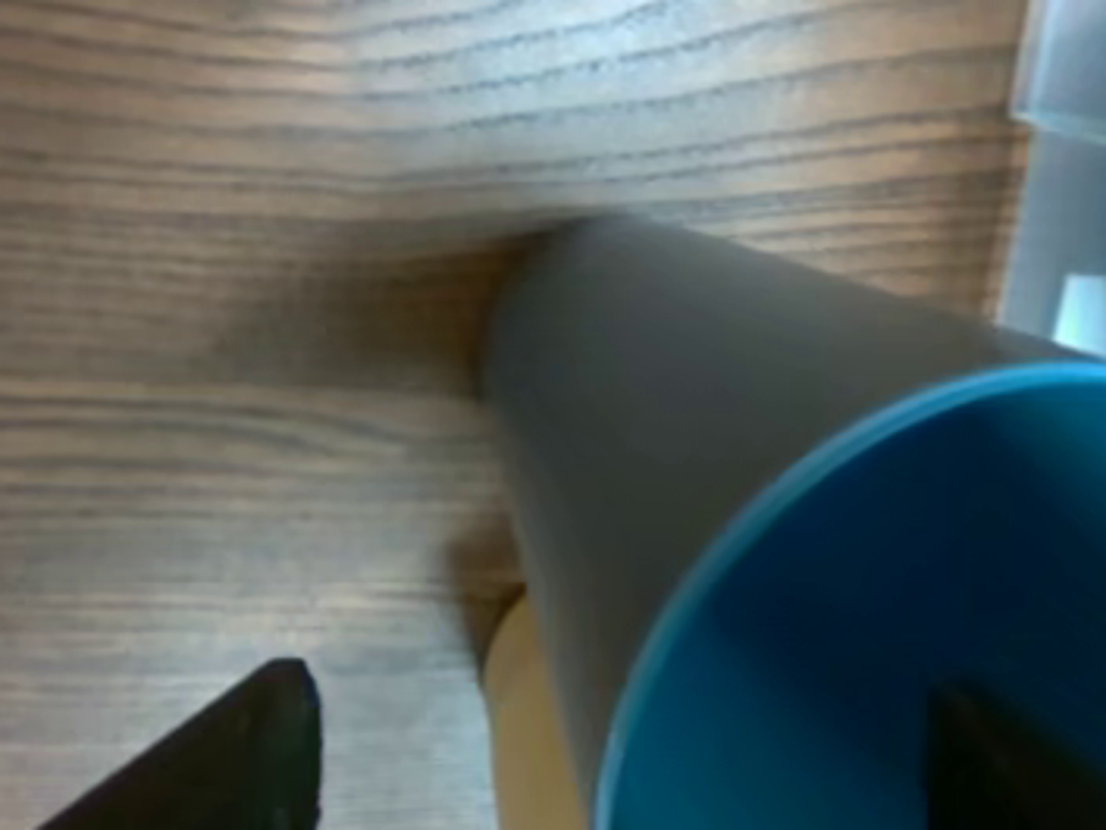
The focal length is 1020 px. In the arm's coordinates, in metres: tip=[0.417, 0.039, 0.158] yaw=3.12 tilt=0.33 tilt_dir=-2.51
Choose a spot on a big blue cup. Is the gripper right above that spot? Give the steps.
Big blue cup: at (866, 502)
Spot straight below the gripper: (620, 707)
Gap right in the picture ≈ 0.075 m
Gap up in the picture ≈ -0.024 m (measured in the arm's xy plane; from this camera angle, the point appears above the landing spot)
Picture right, in the arm's axes = (cos(yaw), sin(yaw)) = (cos(3.12), sin(3.12)) = (-1.000, 0.022)
Picture up, in the arm's axes = (-sin(yaw), cos(yaw)) = (-0.022, -1.000)
Move = gap right × picture right + gap up × picture up = 0.075 × (-1.000, 0.022) + (-0.024) × (-0.022, -1.000) = (-0.074, 0.026) m
Goal = tip + move = (0.417, 0.039) + (-0.074, 0.026) = (0.343, 0.065) m
Length of the move = √((-0.074)² + 0.026²) = 0.078 m
Lined up (within 0.02 m)? 0.078 ≥ 0.02, so no
